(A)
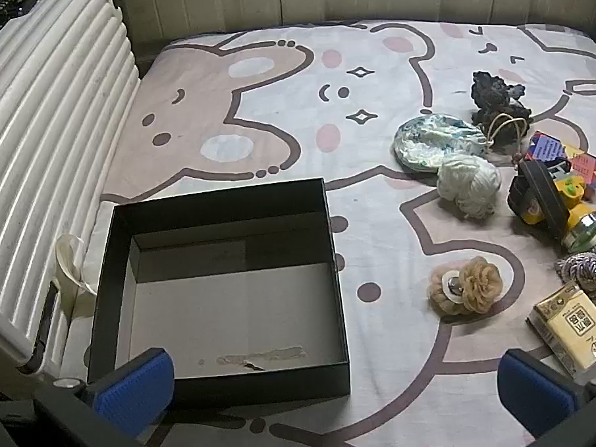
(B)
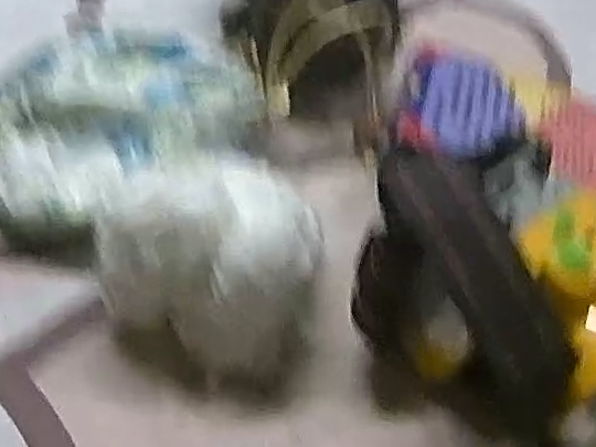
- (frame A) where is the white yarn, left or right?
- Right
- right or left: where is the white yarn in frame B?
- Left
